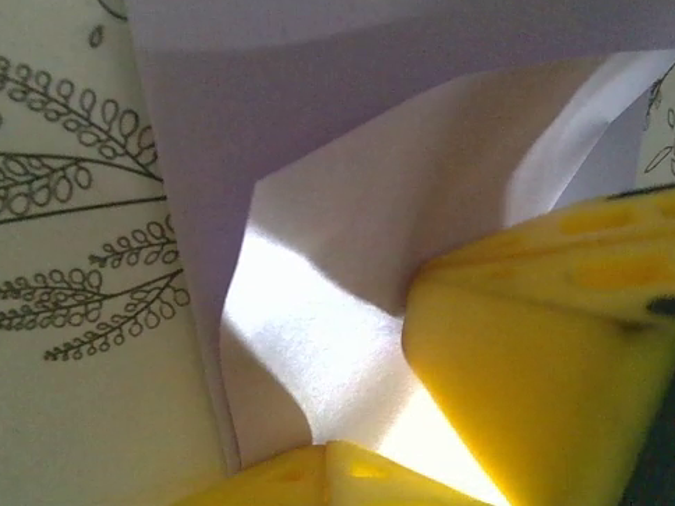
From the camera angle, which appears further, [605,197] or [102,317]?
[605,197]

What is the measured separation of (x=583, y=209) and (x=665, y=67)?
4.3cm

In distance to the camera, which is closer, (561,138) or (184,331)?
(184,331)

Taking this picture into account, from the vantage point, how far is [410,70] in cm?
7.6

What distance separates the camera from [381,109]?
0.247 feet

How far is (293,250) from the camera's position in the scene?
7.3 centimetres

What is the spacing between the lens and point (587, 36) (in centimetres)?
9.4

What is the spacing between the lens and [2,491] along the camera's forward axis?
64 mm

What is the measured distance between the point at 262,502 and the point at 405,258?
4.0 centimetres

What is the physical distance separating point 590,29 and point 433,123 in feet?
0.124

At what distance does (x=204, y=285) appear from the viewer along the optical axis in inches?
2.73

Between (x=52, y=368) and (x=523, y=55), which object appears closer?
(x=52, y=368)

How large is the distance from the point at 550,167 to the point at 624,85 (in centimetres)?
2.5

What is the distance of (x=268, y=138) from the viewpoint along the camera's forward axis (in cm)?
6.8

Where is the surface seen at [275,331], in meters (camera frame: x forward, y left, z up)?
(0.075, 0.009, -0.011)

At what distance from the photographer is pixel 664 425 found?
0.053 metres

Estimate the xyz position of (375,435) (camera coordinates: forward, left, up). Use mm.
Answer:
(95, -7, -32)

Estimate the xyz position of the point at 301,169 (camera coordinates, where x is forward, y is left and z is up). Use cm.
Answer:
(7.1, 0.5, 1.1)

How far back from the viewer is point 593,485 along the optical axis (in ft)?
0.192

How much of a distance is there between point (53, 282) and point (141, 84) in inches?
0.96

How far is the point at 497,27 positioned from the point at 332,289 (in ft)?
0.152
